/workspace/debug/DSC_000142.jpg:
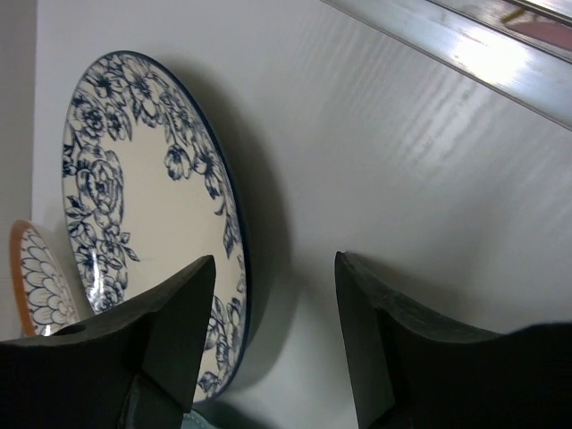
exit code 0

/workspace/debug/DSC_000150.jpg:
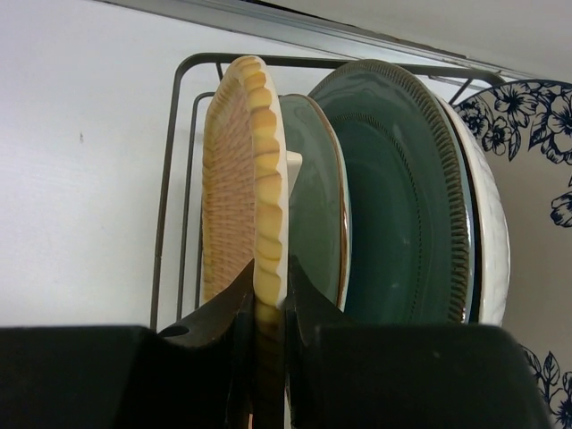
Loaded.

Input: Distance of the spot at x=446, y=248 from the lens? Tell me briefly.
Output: Roughly 131 millimeters.
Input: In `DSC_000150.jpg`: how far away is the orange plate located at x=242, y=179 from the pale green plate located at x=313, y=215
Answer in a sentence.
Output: I'd say 50 millimeters.
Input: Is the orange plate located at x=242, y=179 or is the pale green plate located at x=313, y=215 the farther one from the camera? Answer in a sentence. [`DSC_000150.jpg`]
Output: The orange plate is farther.
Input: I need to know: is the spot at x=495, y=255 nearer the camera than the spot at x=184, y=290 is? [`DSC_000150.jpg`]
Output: Yes.
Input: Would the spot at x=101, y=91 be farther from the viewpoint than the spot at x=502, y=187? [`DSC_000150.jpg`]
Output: Yes.
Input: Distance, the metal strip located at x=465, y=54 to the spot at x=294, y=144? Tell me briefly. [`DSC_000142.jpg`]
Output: Around 74 millimeters, point to point.
